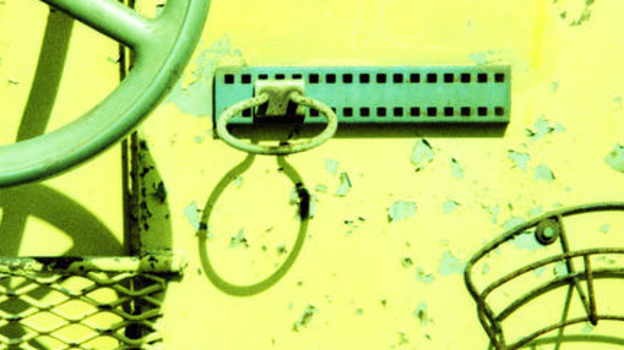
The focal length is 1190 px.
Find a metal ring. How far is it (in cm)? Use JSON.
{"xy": [278, 146], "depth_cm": 103.6}
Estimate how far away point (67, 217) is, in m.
1.120
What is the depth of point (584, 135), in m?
1.077
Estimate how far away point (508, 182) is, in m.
1.077
